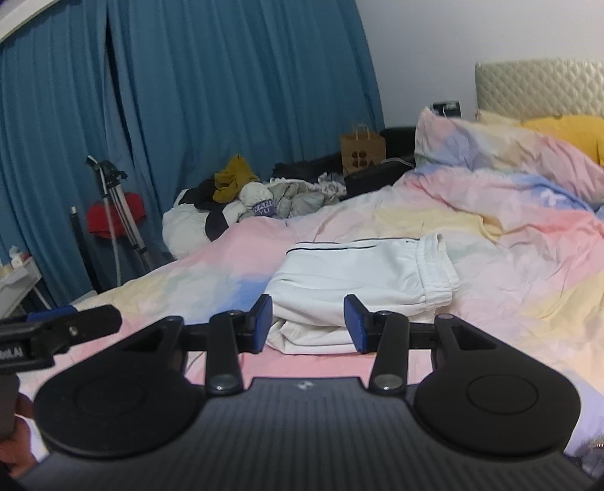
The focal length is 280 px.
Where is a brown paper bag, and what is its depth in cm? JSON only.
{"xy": [363, 147], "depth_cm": 178.1}
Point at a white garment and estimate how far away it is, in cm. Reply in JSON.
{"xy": [410, 277], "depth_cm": 40.2}
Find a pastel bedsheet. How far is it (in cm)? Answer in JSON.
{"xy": [523, 236], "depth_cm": 51.3}
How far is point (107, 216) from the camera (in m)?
1.343
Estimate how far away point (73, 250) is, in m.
1.485
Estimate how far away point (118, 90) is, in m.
1.357
